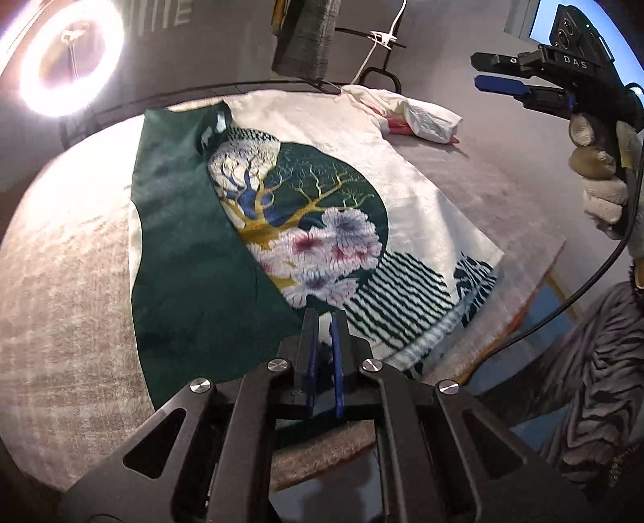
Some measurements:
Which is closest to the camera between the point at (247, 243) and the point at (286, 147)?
the point at (247, 243)
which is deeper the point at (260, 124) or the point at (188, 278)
the point at (260, 124)
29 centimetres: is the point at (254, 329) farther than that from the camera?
no
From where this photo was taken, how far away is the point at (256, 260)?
around 20.2 centimetres
